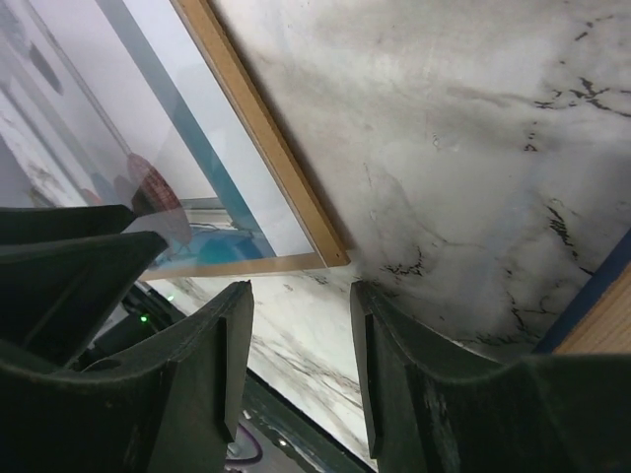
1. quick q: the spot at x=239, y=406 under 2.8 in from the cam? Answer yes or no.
no
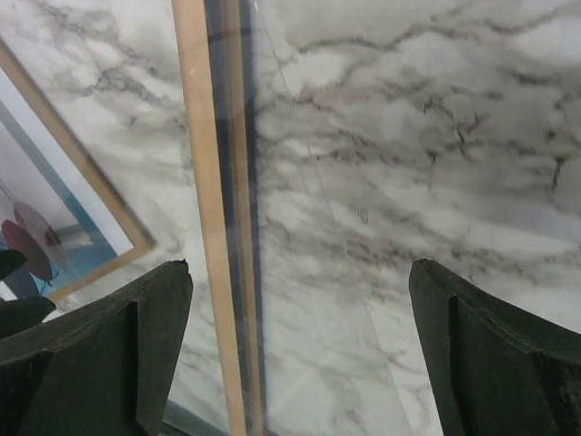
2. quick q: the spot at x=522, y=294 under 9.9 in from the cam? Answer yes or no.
yes
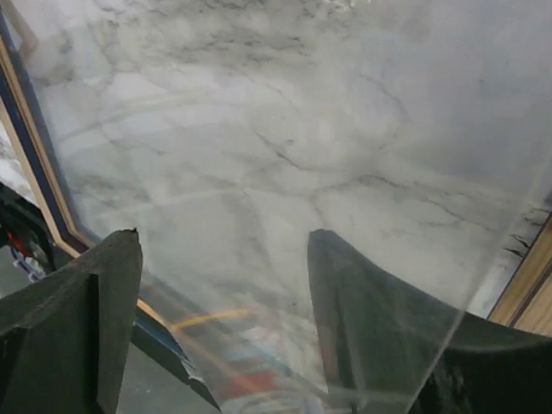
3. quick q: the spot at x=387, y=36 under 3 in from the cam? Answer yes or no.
no
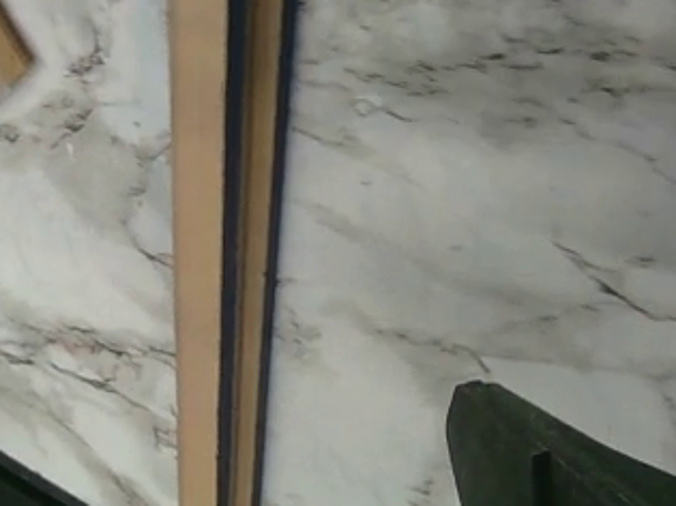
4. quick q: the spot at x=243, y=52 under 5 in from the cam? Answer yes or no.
no
